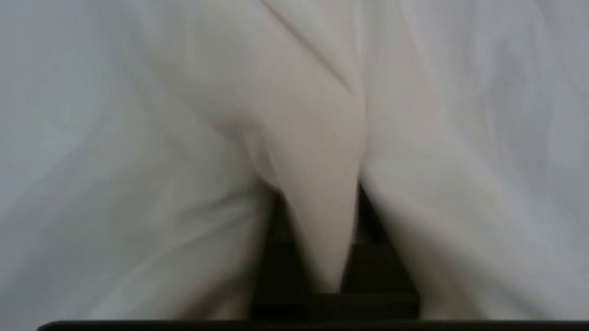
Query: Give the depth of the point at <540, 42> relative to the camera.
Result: 0.184 metres
